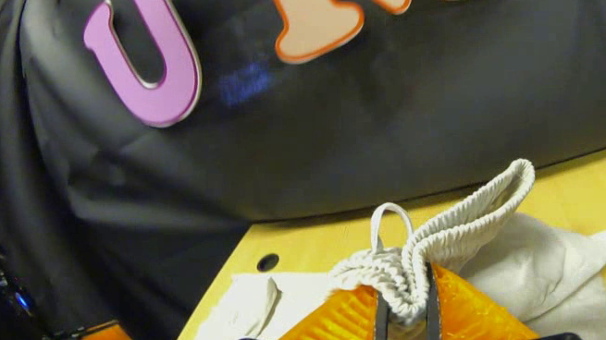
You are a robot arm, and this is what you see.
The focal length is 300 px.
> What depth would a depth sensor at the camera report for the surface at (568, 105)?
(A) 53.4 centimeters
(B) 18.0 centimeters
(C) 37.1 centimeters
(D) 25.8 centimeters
(D) 25.8 centimeters
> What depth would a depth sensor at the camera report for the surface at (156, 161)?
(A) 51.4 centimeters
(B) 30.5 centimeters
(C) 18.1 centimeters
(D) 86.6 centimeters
(A) 51.4 centimeters
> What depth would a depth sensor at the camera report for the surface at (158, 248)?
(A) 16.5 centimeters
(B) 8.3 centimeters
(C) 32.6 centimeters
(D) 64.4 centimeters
(D) 64.4 centimeters
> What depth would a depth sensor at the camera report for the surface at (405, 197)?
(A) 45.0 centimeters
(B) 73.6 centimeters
(A) 45.0 centimeters
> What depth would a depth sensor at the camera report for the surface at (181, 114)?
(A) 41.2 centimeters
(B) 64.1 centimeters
(A) 41.2 centimeters
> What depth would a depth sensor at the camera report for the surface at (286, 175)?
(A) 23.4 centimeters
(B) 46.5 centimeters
(B) 46.5 centimeters
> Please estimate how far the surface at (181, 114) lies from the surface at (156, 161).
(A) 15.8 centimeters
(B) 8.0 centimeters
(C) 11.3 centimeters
(A) 15.8 centimeters
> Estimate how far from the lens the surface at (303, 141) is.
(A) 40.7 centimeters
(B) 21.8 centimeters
(A) 40.7 centimeters
